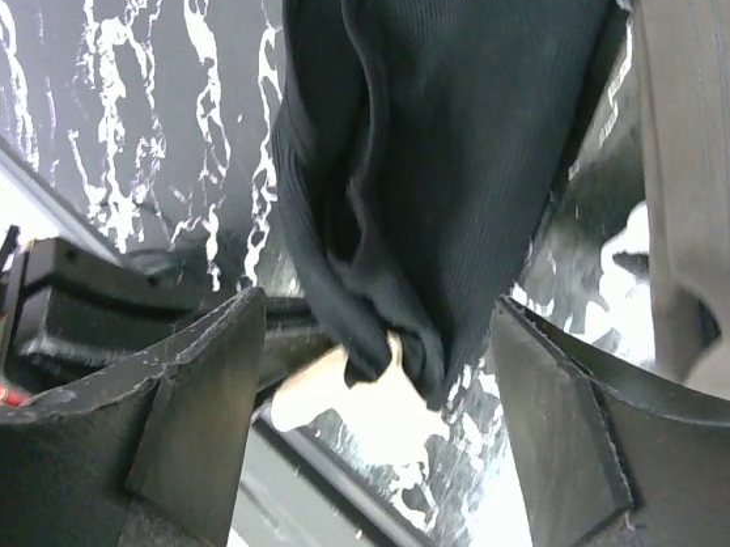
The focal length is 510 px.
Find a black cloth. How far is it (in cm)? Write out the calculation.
Pixel: (442, 35)
Endpoints: (285, 82), (557, 171)
Size in the image = √((557 - 285)² + (171 - 82)²) = 286 px
Real size ≈ 8.8 cm
Distance = focal length · real size / size in the image = 510 · 8.8 / 286 = 15.7 cm
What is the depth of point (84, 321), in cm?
16.8
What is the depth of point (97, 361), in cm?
16.3
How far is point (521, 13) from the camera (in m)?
0.148
